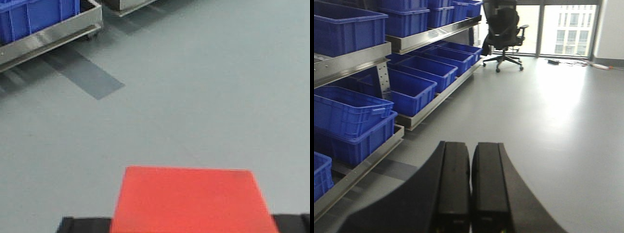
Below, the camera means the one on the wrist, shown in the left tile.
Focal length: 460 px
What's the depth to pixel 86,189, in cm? Roughly 142.3 cm from the viewpoint.
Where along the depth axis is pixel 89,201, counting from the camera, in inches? It's roughly 54.7 in from the lens.
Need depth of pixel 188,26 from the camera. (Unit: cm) Roughly 211.4 cm.
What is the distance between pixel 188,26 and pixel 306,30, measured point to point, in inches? About 20.9 in, straight-line.
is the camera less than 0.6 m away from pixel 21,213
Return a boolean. False
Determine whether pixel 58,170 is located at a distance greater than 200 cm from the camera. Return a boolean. False
